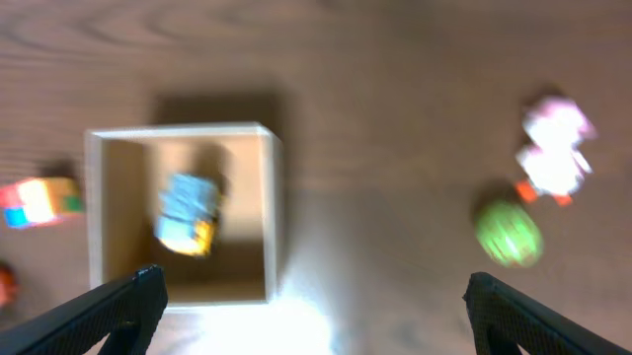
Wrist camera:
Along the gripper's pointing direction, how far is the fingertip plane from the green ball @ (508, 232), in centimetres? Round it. About 23 cm.
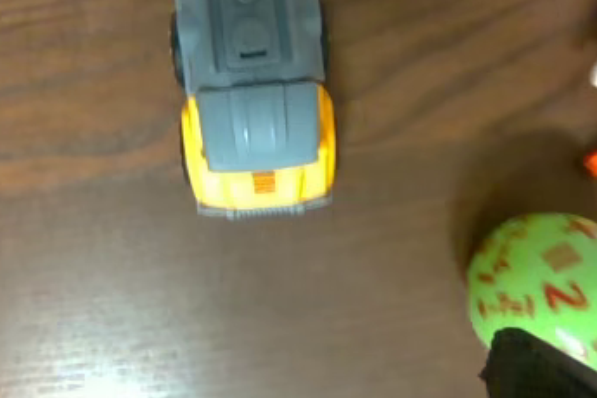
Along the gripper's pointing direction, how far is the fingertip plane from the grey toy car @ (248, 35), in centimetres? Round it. About 11 cm.
